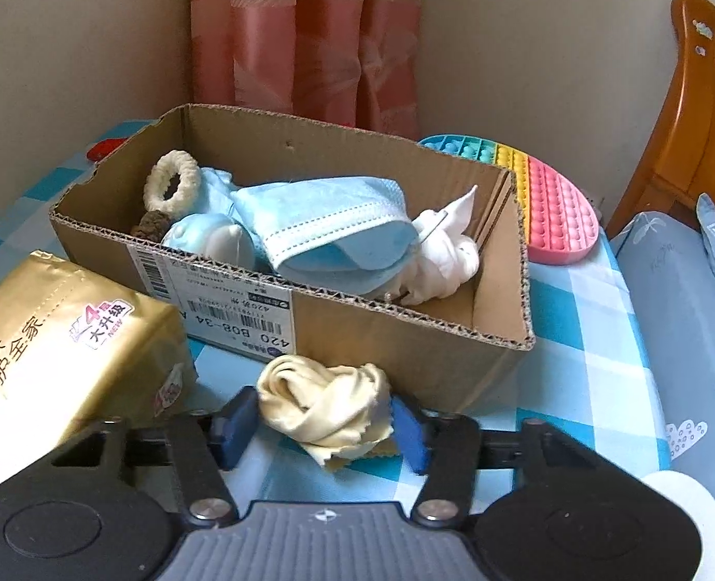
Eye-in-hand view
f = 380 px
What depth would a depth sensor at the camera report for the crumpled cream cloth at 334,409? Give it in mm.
130 mm
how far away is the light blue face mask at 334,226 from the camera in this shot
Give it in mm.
140 mm
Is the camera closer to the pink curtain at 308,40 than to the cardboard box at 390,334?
nope
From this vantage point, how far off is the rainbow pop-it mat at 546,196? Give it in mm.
332 mm
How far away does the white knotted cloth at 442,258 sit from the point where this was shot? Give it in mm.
198 mm
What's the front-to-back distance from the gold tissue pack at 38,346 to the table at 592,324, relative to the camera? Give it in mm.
141 mm
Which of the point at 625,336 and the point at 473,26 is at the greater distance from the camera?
the point at 473,26
